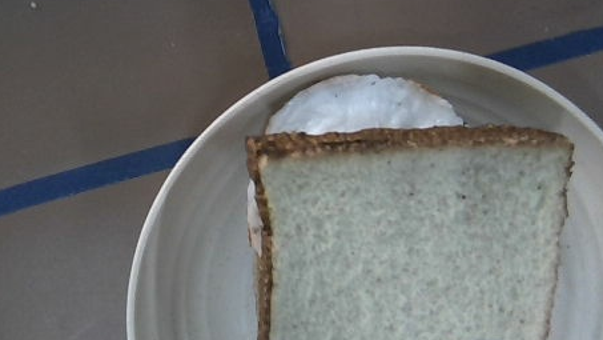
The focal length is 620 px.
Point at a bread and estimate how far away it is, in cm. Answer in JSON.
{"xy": [411, 239], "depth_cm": 20.2}
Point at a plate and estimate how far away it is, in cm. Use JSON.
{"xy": [189, 307], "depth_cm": 24.0}
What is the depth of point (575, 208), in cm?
23.6
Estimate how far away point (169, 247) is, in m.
0.229
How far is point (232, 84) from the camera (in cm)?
24.4
